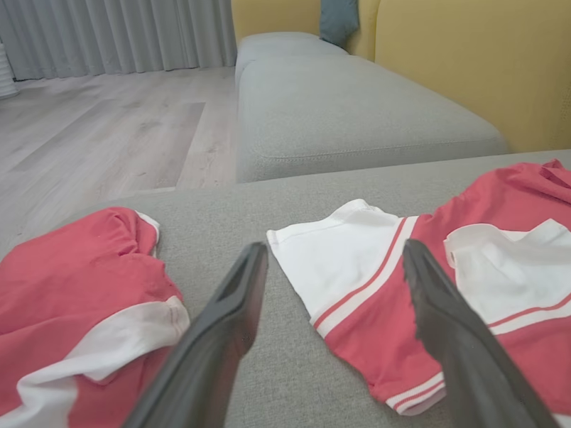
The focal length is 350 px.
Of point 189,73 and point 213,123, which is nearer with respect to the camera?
point 213,123

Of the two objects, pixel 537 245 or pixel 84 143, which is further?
pixel 84 143

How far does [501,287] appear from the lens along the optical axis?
0.233 metres

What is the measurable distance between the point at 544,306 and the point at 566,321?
17mm

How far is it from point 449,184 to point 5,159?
6.441 feet

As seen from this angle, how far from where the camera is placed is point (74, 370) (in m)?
0.185

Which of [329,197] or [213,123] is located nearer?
[329,197]

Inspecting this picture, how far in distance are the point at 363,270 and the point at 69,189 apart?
139.6cm

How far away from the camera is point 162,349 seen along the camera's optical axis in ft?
0.695

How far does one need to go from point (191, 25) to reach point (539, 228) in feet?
12.344

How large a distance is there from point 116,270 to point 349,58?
4.540 ft

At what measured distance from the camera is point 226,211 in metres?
0.405

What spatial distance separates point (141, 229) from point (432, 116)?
2.006 feet

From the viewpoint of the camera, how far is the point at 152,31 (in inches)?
133.31

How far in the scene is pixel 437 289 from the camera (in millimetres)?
78

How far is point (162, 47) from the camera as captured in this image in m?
3.458

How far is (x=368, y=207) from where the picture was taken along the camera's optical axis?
0.334 meters

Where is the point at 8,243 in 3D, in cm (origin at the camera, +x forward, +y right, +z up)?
(109.2, -80.2, -8.8)

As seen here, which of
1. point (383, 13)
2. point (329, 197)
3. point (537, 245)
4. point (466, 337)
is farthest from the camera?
point (383, 13)

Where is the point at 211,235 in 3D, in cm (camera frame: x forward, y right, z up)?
(36.2, -7.3, -2.2)

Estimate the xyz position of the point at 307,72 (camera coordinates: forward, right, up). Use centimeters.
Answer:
(112.5, 7.4, 45.8)

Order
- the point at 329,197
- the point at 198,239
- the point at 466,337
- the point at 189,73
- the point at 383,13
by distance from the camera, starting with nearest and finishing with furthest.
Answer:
the point at 466,337
the point at 198,239
the point at 329,197
the point at 383,13
the point at 189,73

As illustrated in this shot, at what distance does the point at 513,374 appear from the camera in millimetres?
57
